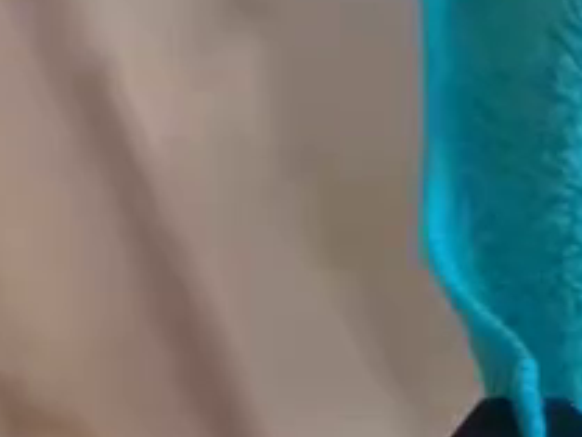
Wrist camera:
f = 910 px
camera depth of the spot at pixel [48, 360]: 235 mm
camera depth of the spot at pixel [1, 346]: 239 mm
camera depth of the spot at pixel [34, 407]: 237 mm
